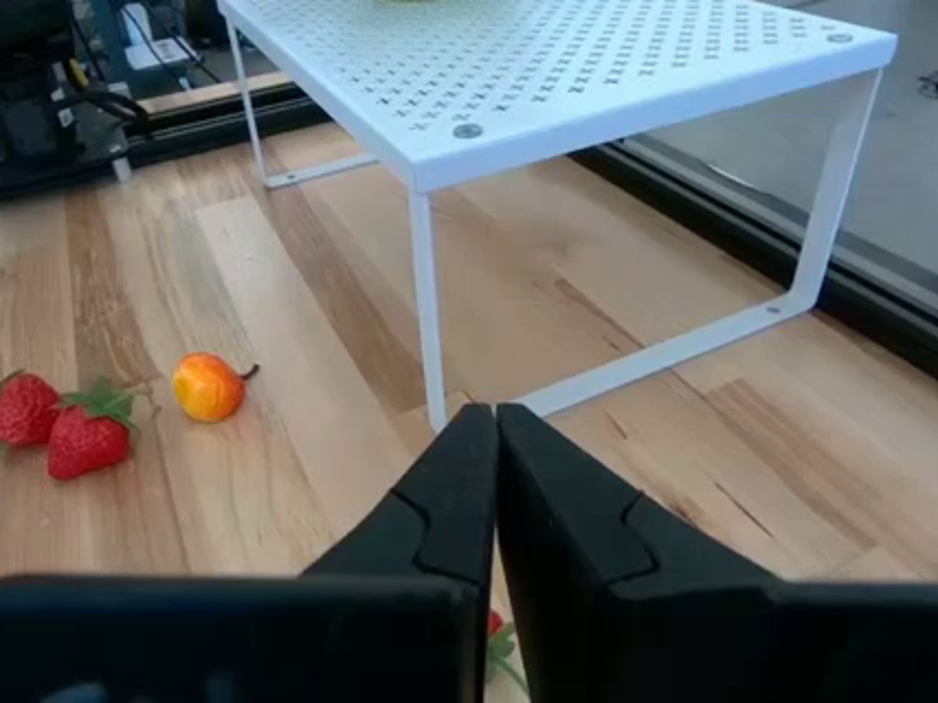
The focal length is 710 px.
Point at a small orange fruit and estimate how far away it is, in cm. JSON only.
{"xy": [209, 385], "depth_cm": 32.7}
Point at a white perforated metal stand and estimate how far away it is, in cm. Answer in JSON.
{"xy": [477, 84], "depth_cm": 28.0}
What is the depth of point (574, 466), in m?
0.081
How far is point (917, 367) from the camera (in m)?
0.330
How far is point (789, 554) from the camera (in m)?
0.257
